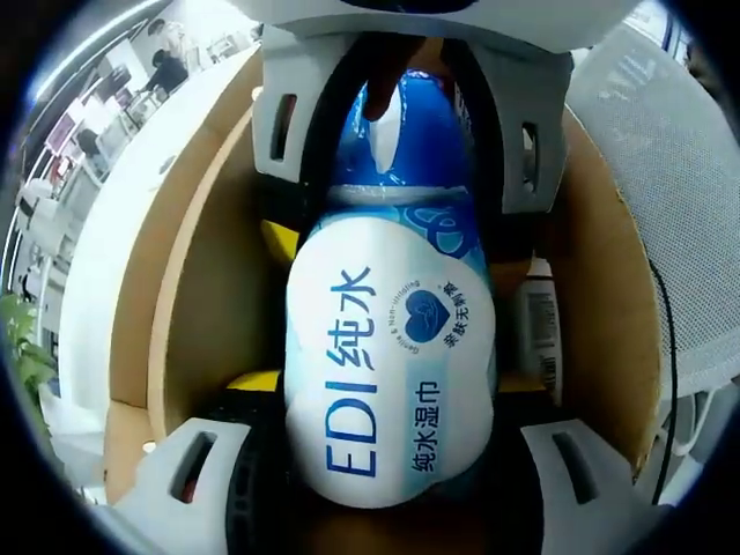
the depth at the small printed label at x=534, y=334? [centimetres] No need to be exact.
10 centimetres
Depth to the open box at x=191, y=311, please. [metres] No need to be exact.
0.07 metres
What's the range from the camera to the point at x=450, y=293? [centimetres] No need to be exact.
8 centimetres
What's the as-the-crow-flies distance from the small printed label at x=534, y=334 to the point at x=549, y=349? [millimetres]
12 millimetres
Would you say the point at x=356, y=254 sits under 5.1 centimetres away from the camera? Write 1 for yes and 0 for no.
0
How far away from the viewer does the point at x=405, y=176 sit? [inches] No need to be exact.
4 inches
